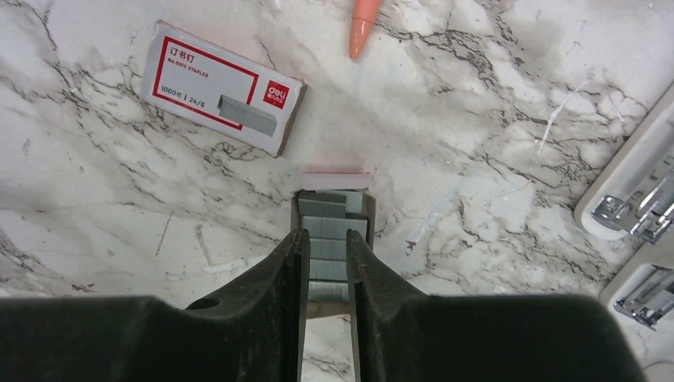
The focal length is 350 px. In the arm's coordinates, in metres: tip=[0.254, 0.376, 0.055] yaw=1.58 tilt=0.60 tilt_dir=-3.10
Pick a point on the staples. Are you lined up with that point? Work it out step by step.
Staples: at (334, 218)
Where the gripper would land if lowered straight down: (330, 212)
Error right in the picture ≈ 0.002 m
Error up in the picture ≈ -0.003 m
Picture right, in the arm's axes = (cos(yaw), sin(yaw)) = (cos(1.58), sin(1.58)) = (-0.009, 1.000)
Picture up, in the arm's axes = (-sin(yaw), cos(yaw)) = (-1.000, -0.009)
Move = error right × picture right + error up × picture up = 0.002 × (-0.009, 1.000) + (-0.003) × (-1.000, -0.009) = (0.003, 0.002) m
Goal = tip + move = (0.254, 0.376) + (0.003, 0.002) = (0.257, 0.378) m
Length of the move = √(0.003² + 0.002²) = 0.004 m
Lined up (within 0.02 m)? 0.004 < 0.02, so yes
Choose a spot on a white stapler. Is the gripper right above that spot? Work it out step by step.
White stapler: at (632, 202)
Where the gripper would land if lowered straight down: (330, 212)
Error right in the picture ≈ 0.144 m
Error up in the picture ≈ 0.009 m
Picture right, in the arm's axes = (cos(yaw), sin(yaw)) = (cos(1.58), sin(1.58)) = (-0.009, 1.000)
Picture up, in the arm's axes = (-sin(yaw), cos(yaw)) = (-1.000, -0.009)
Move = error right × picture right + error up × picture up = 0.144 × (-0.009, 1.000) + 0.009 × (-1.000, -0.009) = (-0.010, 0.144) m
Goal = tip + move = (0.254, 0.376) + (-0.010, 0.144) = (0.244, 0.520) m
Length of the move = √((-0.010)² + 0.144²) = 0.144 m
Lined up (within 0.02 m)? 0.144 ≥ 0.02, so no
